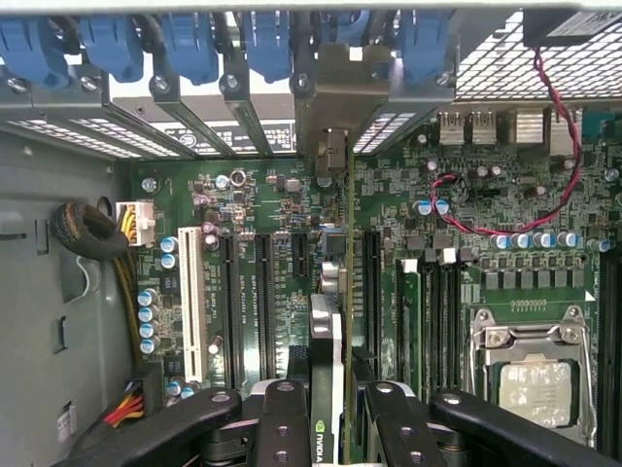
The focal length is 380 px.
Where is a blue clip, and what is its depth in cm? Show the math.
Location: (190, 45)
Edge pixels: (167, 53), (213, 43)
Apparent size = sqrt((213 - 167)^2 + (53 - 43)^2) = 47 px
Physical size ≈ 1.2 cm
Distance from the camera = focal length * physical size / apparent size = 380 * 1.2 / 47 = 9.7 cm
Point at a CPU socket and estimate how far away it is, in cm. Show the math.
Location: (531, 376)
Edge pixels: (466, 378), (591, 375)
Apparent size = sqrt((591 - 466)^2 + (378 - 375)^2) = 125 px
Physical size ≈ 7.5 cm
Distance from the camera = focal length * physical size / apparent size = 380 * 7.5 / 125 = 22.8 cm
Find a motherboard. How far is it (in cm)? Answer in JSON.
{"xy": [262, 195], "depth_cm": 22.0}
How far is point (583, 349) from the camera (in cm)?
22.7
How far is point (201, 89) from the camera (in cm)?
11.1
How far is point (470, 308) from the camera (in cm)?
22.6
